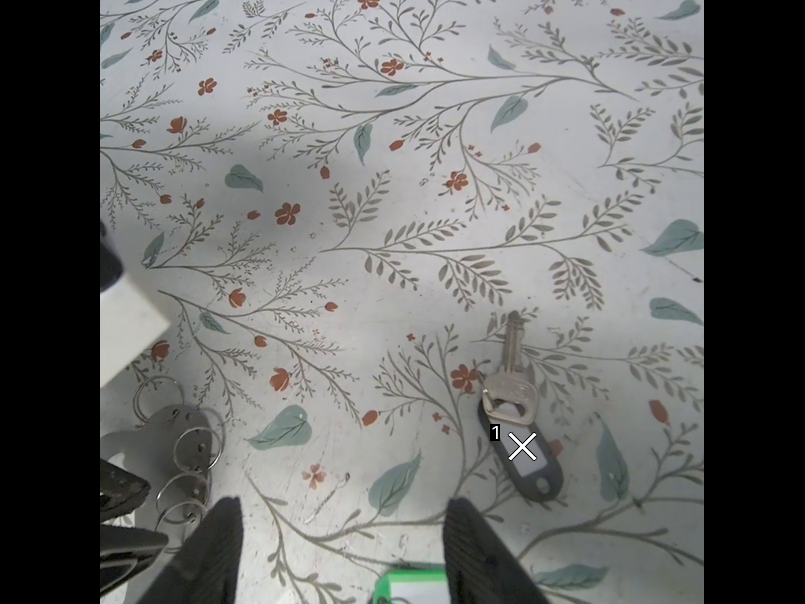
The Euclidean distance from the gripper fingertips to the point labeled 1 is 0.12 meters.
